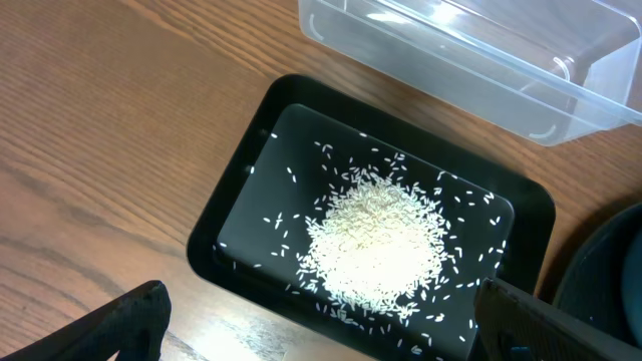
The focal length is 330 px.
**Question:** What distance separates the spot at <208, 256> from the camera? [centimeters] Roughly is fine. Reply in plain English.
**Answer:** The camera sees the spot at <208, 256> at a depth of 28 centimeters.

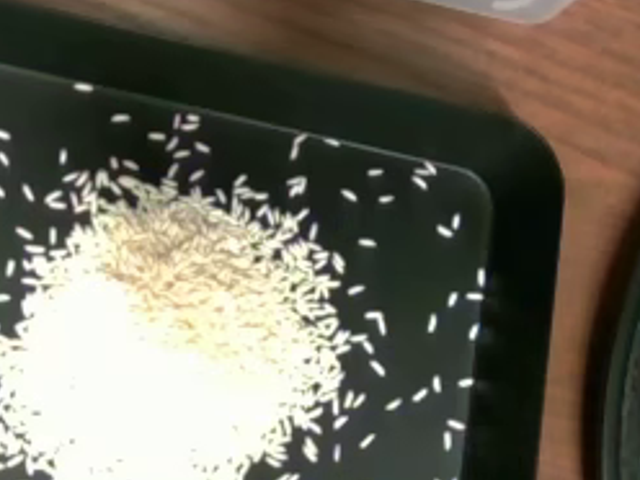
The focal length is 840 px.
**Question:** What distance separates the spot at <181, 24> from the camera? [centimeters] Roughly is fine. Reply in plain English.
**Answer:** The camera sees the spot at <181, 24> at a depth of 33 centimeters.

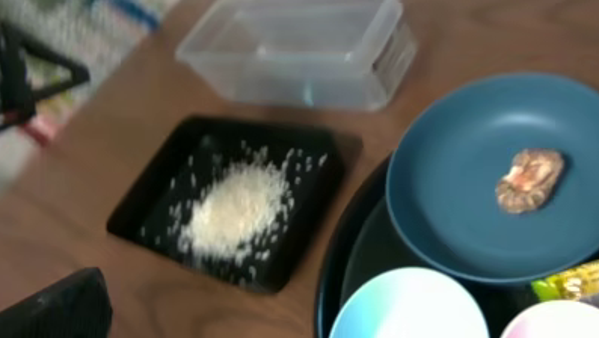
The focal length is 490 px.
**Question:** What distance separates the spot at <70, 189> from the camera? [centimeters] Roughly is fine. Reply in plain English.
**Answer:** The camera sees the spot at <70, 189> at a depth of 81 centimeters.

